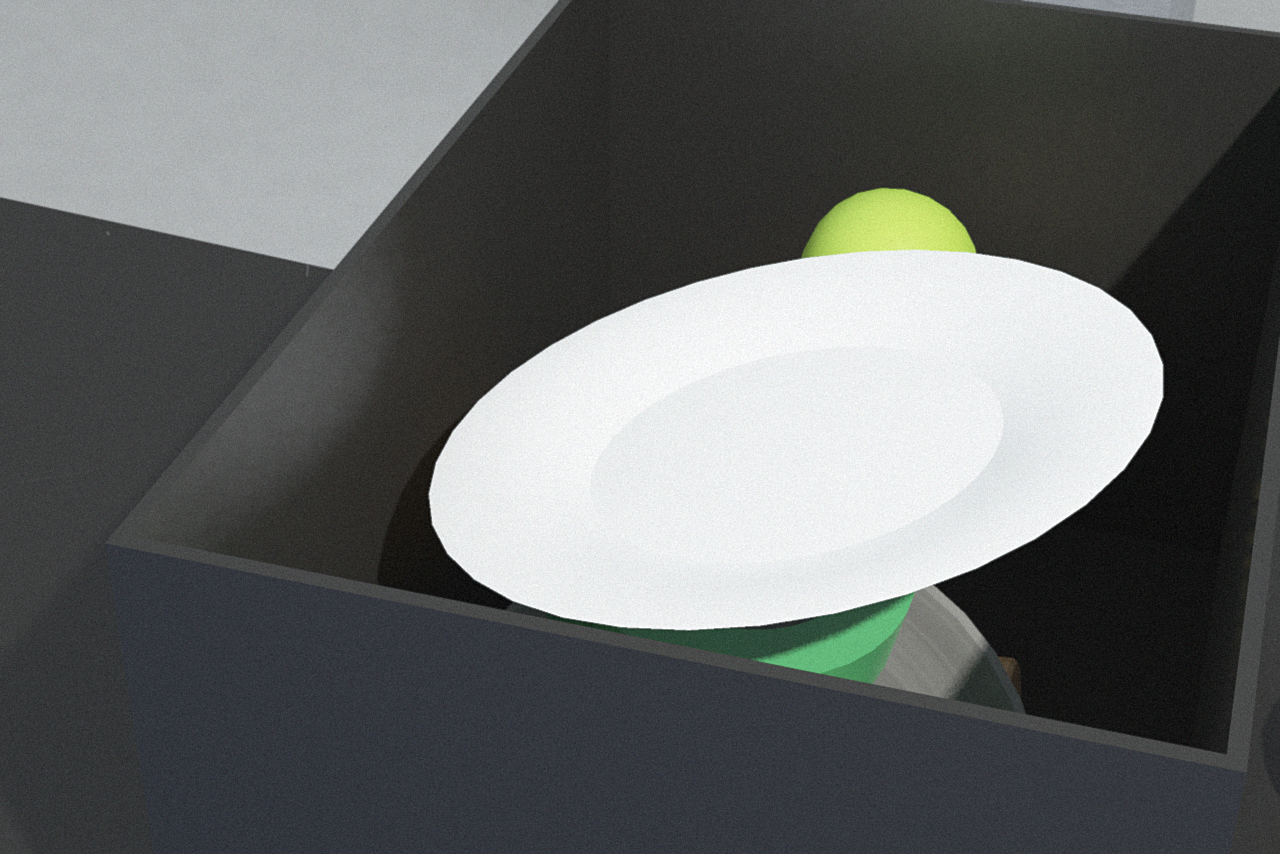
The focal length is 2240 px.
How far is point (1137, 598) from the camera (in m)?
0.85
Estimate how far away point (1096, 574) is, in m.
0.87
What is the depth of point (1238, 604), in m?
0.55
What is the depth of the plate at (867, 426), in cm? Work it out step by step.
Real span ~ 20.6 cm
Opposite edges: (431, 508), (1162, 371)
Span in pixels = sqrt((1162 - 431)**2 + (508 - 371)**2) = 744 px
Depth = focal length * real span / span in pixels = 2240 * 20.6 / 744 = 62.0 cm
